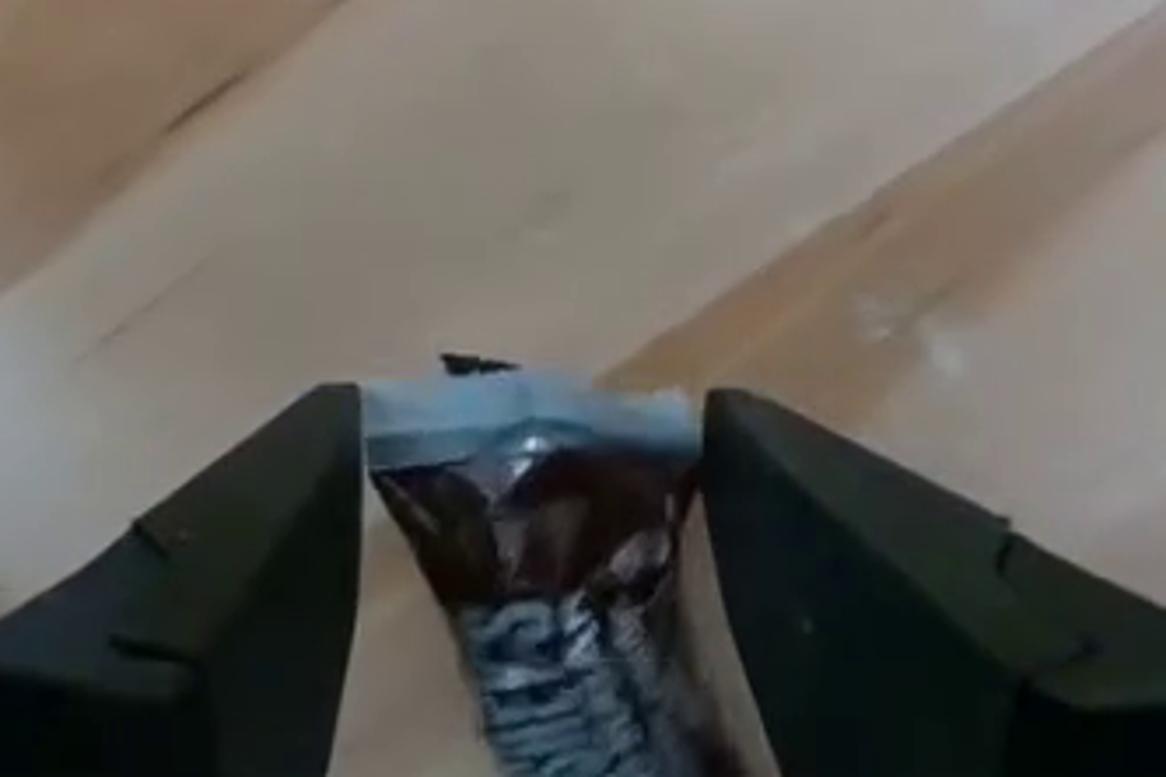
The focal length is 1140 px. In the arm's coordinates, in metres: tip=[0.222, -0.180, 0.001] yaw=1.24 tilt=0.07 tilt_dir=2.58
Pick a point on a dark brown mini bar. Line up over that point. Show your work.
Dark brown mini bar: at (526, 561)
Spot straight below the gripper: (539, 435)
Error right in the picture ≈ -0.001 m
Error up in the picture ≈ -0.009 m
Picture right, in the arm's axes = (cos(yaw), sin(yaw)) = (cos(1.24), sin(1.24)) = (0.325, 0.946)
Picture up, in the arm's axes = (-sin(yaw), cos(yaw)) = (-0.946, 0.325)
Move = error right · picture right + error up · picture up = -0.001 · (0.325, 0.946) + (-0.009) · (-0.946, 0.325) = (0.008, -0.004) m
Goal = tip + move = (0.222, -0.180) + (0.008, -0.004) = (0.230, -0.184) m
Distance to move = √(0.008² + (-0.004)²) = 0.009 m
Already lined up (within 0.02 m)? 0.009 < 0.02, so yes
